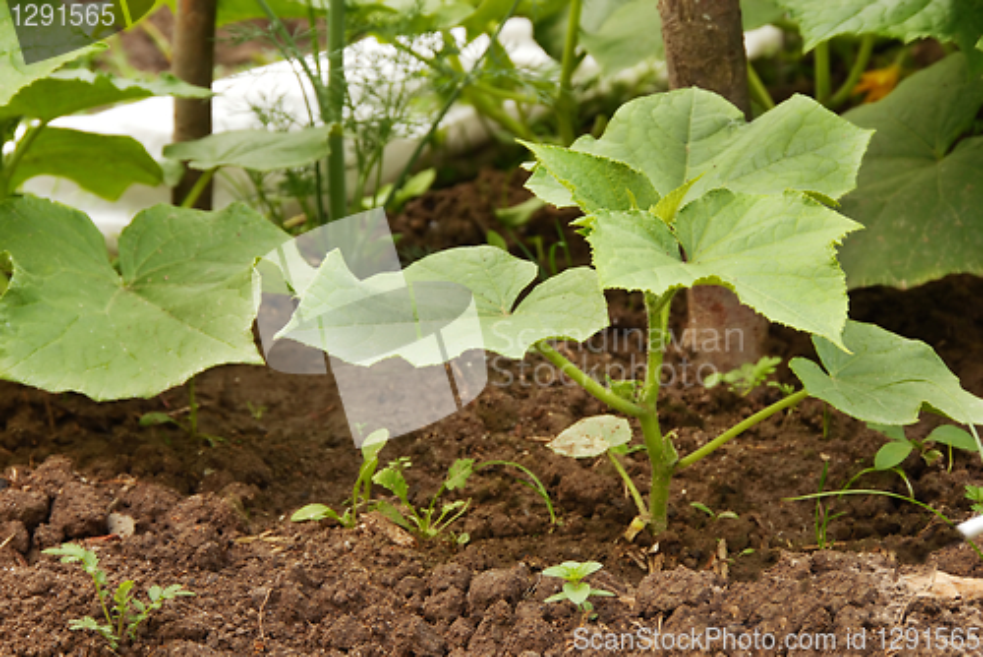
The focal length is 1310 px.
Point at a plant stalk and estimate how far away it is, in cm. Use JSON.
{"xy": [588, 382], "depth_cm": 51.4}
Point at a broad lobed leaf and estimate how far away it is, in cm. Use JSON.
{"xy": [254, 150], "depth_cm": 71.2}
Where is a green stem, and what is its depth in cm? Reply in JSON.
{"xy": [742, 427], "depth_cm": 52.9}
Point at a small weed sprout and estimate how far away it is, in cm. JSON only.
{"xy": [116, 600], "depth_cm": 48.9}
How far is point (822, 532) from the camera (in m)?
0.546
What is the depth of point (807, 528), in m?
0.556
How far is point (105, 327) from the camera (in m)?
0.587
